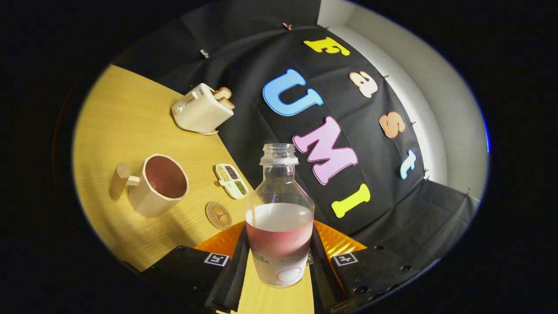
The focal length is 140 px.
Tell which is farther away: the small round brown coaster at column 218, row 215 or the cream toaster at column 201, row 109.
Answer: Farther: the cream toaster
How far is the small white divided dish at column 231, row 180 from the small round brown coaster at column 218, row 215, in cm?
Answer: Roughly 17.7cm.
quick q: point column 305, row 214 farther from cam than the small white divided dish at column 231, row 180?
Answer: No.
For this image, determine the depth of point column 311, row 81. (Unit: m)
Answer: The camera is 0.720m from point column 311, row 81.
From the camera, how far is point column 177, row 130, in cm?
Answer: 36.0cm, roughly.
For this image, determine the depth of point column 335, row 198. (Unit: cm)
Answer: It's roughly 80.3cm from the lens.
